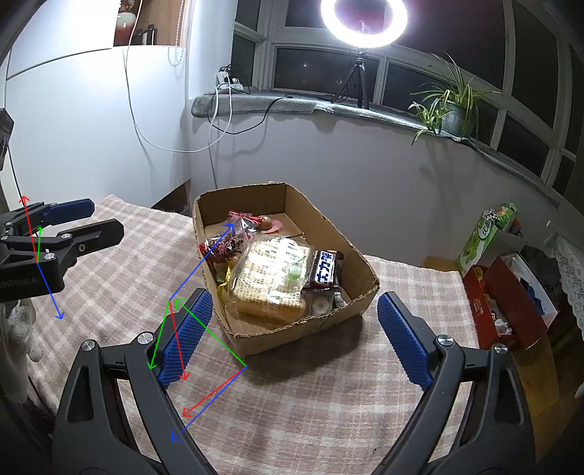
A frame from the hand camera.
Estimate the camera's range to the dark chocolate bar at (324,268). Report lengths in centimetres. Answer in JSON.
{"answer_cm": 24.2}

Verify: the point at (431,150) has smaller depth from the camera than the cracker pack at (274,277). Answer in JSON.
{"answer": false}

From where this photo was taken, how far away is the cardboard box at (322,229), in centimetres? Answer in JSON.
{"answer_cm": 31.7}

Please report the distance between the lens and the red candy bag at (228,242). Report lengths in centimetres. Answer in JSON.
{"answer_cm": 26.6}

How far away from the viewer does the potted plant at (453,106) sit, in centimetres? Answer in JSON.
{"answer_cm": 42.6}

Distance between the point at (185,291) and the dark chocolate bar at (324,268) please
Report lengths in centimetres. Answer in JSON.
{"answer_cm": 17.8}

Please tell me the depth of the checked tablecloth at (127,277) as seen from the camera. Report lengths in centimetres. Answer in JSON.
{"answer_cm": 25.6}

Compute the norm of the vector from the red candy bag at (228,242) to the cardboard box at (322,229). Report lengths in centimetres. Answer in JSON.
{"answer_cm": 13.2}

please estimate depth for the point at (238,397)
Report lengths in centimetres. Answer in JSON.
{"answer_cm": 16.5}

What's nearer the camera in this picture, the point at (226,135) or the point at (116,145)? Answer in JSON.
{"answer": "point at (116,145)"}

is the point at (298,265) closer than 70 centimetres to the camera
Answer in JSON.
{"answer": true}

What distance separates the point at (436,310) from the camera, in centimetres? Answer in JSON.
{"answer_cm": 26.1}

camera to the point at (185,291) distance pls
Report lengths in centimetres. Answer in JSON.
{"answer_cm": 25.9}

